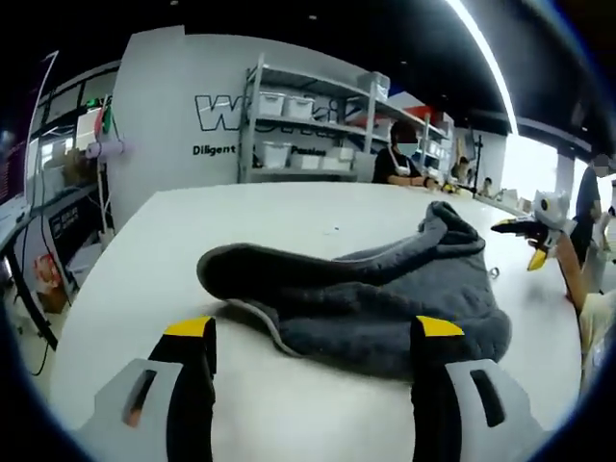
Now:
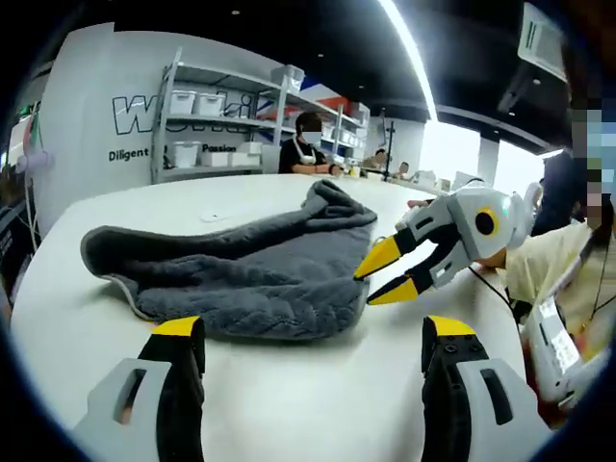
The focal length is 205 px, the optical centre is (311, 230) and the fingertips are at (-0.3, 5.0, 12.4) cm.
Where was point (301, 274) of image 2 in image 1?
[448, 308]
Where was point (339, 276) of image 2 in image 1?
[477, 311]
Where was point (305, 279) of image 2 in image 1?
[457, 314]
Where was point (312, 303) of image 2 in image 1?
[478, 342]
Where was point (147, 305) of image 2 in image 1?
[299, 342]
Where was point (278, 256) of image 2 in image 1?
[418, 285]
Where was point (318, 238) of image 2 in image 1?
[445, 265]
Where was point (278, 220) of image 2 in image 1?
[417, 245]
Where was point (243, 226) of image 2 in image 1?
[383, 249]
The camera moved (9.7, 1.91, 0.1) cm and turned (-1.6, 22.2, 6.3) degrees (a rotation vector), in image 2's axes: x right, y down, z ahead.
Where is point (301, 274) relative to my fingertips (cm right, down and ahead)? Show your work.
In image 1: (448, 308)
Lens distortion: too large to triangulate
Estimated depth ≈ 24.5 cm
Right of the camera = (x − centre x) × depth / focal length = (301 − 311) × 24.5 / 205 = -1.2 cm
Down from the camera = (y − centre y) × depth / focal length = (274 − 230) × 24.5 / 205 = 5.3 cm
From the fingertips = (right, down, depth) − fingertips = (-1.2, 5.3, 24.5) − (-0.3, 5.0, 12.4) = (-0.9, 0.3, 12.1) cm
If I closed now, would that point be between the fingertips? no
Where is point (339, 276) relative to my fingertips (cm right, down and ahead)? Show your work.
In image 1: (477, 311)
Lens distortion: too large to triangulate
Estimated depth ≈ 25.0 cm
Right of the camera ≈ 3.5 cm
Down from the camera ≈ 5.8 cm
From the fingertips = (right, down, depth) − fingertips = (3.5, 5.8, 25.0) − (-0.3, 5.0, 12.4) = (3.8, 0.8, 12.6) cm
If I closed now, would that point be between the fingertips? no
